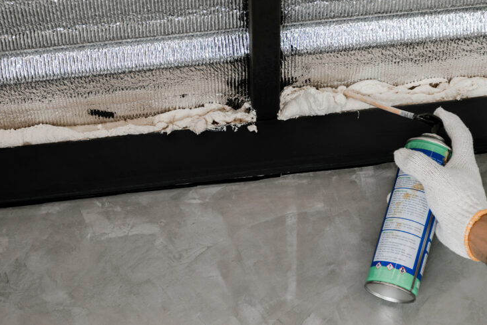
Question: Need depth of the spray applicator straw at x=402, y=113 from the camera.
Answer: 0.958m.

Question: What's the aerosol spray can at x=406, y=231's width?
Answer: 0.062m.

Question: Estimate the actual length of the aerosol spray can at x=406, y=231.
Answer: 0.212m.

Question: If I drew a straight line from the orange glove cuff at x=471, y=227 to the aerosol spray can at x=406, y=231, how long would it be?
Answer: 0.080m.

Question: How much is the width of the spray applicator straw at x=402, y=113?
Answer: 0.008m.

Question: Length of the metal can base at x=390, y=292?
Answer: 0.065m.

